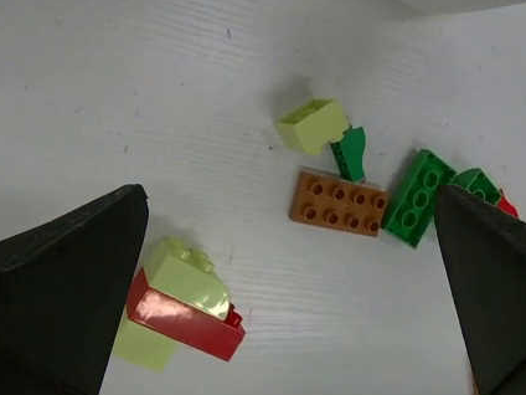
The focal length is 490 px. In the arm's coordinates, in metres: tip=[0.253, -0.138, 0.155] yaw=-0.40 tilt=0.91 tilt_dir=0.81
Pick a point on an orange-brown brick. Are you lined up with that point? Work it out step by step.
Orange-brown brick: pixel (329, 203)
Where the gripper would land if lowered straight down: (192, 158)
Offset right in the picture: about 0.085 m
Offset up in the picture: about -0.032 m
Picture right, in the arm's axes = (cos(yaw), sin(yaw)) = (cos(-0.40), sin(-0.40)) = (0.921, -0.389)
Picture up, in the arm's axes = (-sin(yaw), cos(yaw)) = (0.389, 0.921)
Move = offset right * picture right + offset up * picture up = 0.085 * (0.921, -0.389) + (-0.032) * (0.389, 0.921) = (0.066, -0.063) m
New position = tip + move = (0.253, -0.138) + (0.066, -0.063) = (0.319, -0.201) m
Length of the move = sqrt(0.066^2 + (-0.063)^2) = 0.091 m
Lined up (within 0.02 m)? 0.091 >= 0.02, so no
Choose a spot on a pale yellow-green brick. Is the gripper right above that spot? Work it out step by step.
Pale yellow-green brick: pixel (318, 123)
Where the gripper would land if lowered straight down: (192, 158)
Offset right in the picture: about 0.067 m
Offset up in the picture: about 0.020 m
Picture right, in the arm's axes = (cos(yaw), sin(yaw)) = (cos(-0.40), sin(-0.40)) = (0.921, -0.389)
Picture up, in the arm's axes = (-sin(yaw), cos(yaw)) = (0.389, 0.921)
Move = offset right * picture right + offset up * picture up = 0.067 * (0.921, -0.389) + 0.020 * (0.389, 0.921) = (0.069, -0.008) m
New position = tip + move = (0.253, -0.138) + (0.069, -0.008) = (0.322, -0.146) m
Length of the move = sqrt(0.069^2 + (-0.008)^2) = 0.069 m
Lined up (within 0.02 m)? 0.069 >= 0.02, so no
